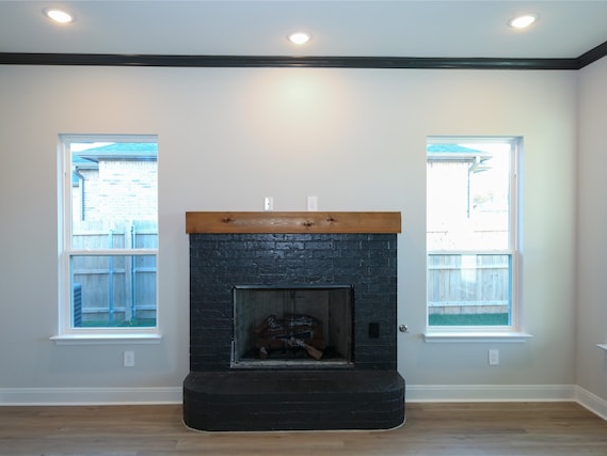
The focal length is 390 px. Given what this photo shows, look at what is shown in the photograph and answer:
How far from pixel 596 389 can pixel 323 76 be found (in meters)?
3.03

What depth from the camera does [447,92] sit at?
300 cm

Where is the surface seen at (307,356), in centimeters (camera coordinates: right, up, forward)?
(3, -99, 304)

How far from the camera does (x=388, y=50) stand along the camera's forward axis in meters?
2.80

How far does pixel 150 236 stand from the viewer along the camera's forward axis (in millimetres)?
3018

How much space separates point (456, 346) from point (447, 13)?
2302mm

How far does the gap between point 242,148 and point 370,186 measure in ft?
3.30

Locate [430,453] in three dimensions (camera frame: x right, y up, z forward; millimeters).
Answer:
(748, -1328, 2321)

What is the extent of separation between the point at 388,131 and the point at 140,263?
217 centimetres

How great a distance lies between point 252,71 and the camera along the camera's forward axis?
9.58ft

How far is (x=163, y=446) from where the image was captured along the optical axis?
7.76ft

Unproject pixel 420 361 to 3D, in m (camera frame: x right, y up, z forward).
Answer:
(0.89, -1.02, 3.00)

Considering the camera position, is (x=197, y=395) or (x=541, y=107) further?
(x=541, y=107)

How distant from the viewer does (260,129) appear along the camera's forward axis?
9.63 feet

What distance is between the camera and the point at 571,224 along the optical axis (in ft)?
9.99

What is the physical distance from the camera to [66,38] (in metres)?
2.60

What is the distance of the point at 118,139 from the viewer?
2971mm

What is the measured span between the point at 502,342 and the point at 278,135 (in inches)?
91.4

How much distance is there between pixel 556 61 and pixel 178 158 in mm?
2935

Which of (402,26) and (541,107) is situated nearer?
(402,26)
